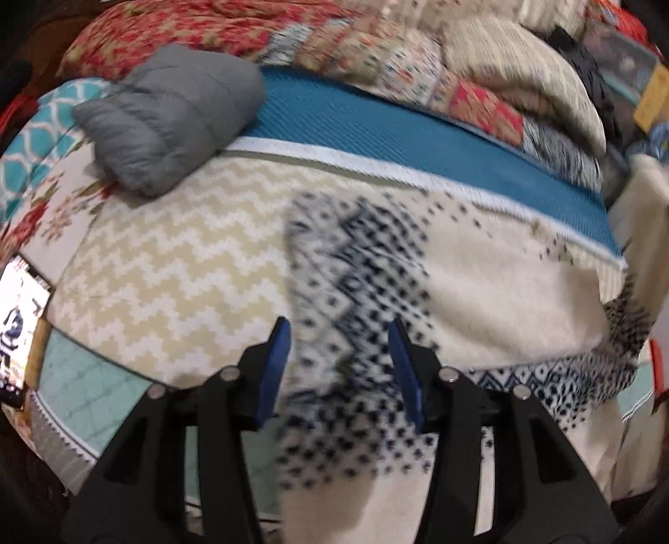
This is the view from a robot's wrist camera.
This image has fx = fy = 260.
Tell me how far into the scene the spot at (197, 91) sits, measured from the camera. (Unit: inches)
about 8.9 in
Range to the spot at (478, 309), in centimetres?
about 19.2 cm
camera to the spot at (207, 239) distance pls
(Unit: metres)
about 0.227 m
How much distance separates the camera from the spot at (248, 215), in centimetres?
about 25.5 cm
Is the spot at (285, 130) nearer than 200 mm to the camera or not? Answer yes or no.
no
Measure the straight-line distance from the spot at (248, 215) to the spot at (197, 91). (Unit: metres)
about 0.180 m
